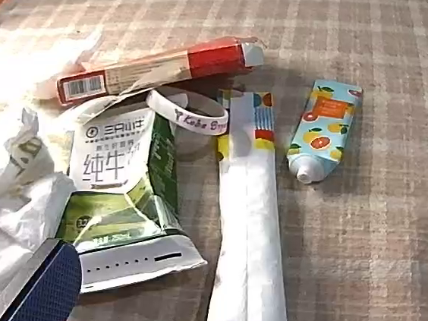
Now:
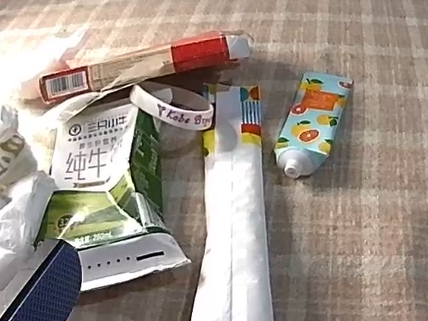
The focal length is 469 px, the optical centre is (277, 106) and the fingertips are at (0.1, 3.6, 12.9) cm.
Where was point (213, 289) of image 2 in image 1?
[229, 289]
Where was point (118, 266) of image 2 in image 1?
[136, 266]
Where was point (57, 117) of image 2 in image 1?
[75, 119]
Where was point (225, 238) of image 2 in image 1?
[241, 240]
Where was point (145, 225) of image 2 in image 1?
[163, 227]
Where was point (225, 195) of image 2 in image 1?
[240, 199]
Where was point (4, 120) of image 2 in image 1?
[24, 122]
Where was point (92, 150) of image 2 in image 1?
[110, 152]
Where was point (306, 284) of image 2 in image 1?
[315, 285]
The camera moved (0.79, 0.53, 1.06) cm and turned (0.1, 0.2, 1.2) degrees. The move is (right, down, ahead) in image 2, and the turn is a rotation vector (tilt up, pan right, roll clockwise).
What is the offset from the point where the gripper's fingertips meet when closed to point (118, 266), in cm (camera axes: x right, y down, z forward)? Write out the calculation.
In image 1: (136, 266)
Lens distortion: too large to triangulate
Depth by eye ≈ 23.0 cm
Right of the camera ≈ -8.6 cm
Down from the camera ≈ 8.6 cm
Offset = (right, down, depth) - fingertips = (-8.6, 8.6, 23.0) - (0.1, 3.6, 12.9) = (-8.7, 5.0, 10.1) cm
If I closed now, would that point be between the fingertips? no
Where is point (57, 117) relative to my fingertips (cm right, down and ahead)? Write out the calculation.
In image 1: (75, 119)
Lens distortion: too large to triangulate
Depth by eye ≈ 29.4 cm
Right of the camera ≈ -15.0 cm
Down from the camera ≈ 0.7 cm
Offset = (right, down, depth) - fingertips = (-15.0, 0.7, 29.4) - (0.1, 3.6, 12.9) = (-15.1, -2.9, 16.5) cm
If I closed now, would that point be between the fingertips? no
